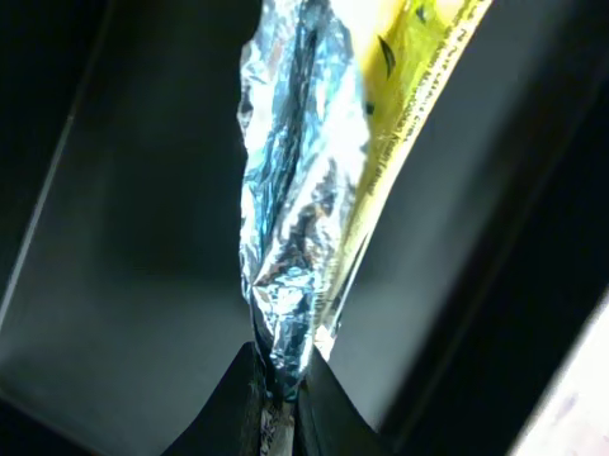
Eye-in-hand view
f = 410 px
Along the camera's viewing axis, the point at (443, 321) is six inches out.
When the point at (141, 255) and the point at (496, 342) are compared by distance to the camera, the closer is the point at (496, 342).
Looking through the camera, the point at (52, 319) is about six inches away.
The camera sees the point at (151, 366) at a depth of six inches.
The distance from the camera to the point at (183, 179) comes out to six inches.
